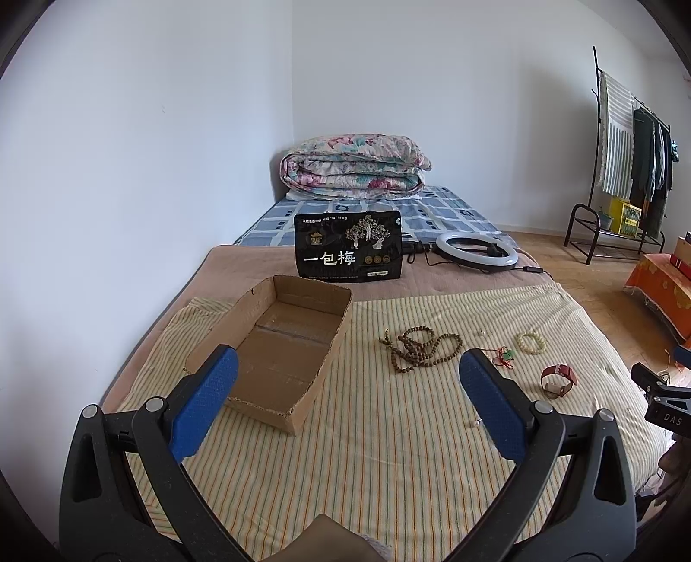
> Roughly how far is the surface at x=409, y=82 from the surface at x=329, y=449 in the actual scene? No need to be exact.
1.9m.
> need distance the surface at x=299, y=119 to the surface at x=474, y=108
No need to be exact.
1.2m.
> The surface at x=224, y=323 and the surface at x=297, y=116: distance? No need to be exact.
1.6m.
